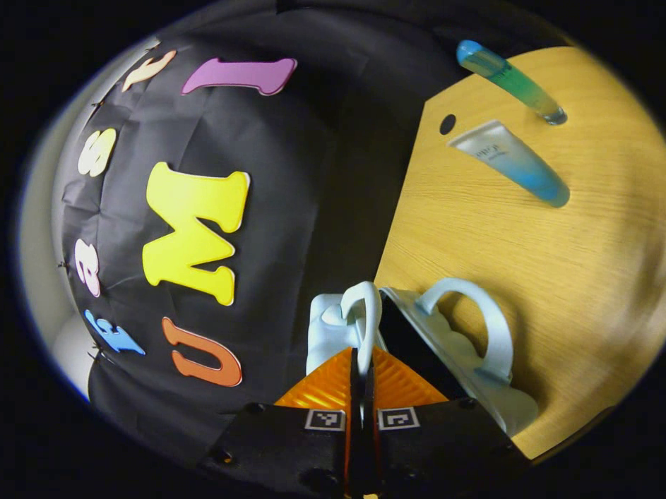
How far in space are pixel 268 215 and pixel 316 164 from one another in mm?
157

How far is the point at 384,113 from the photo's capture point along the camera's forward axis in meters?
0.424

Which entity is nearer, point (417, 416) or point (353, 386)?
point (417, 416)

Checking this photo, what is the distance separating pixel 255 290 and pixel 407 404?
0.486m

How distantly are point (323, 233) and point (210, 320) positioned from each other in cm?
41.7

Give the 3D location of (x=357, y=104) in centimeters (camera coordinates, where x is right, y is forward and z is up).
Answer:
(4.1, 41.1, 37.7)

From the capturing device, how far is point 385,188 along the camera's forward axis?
1.574ft

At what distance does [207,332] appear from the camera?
53.3cm

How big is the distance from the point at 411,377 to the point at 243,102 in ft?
1.978

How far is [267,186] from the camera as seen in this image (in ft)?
1.439

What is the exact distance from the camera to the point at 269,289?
508 mm

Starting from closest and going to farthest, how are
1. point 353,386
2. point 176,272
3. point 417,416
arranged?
point 417,416
point 353,386
point 176,272

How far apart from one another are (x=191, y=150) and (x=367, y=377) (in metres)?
0.589

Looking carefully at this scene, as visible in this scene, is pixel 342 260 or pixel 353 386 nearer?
pixel 353 386

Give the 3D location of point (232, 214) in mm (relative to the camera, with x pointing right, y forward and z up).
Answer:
(-217, 438, 82)

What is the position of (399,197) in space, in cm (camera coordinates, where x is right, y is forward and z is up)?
(15.1, 48.8, 13.8)

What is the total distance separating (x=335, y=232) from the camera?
488 millimetres

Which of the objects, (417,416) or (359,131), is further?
(359,131)

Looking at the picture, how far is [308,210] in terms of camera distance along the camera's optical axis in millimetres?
461

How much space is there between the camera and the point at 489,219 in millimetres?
209

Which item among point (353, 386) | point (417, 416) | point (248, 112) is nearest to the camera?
point (417, 416)

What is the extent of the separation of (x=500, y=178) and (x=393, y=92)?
0.396 m

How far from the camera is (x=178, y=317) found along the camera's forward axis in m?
0.523
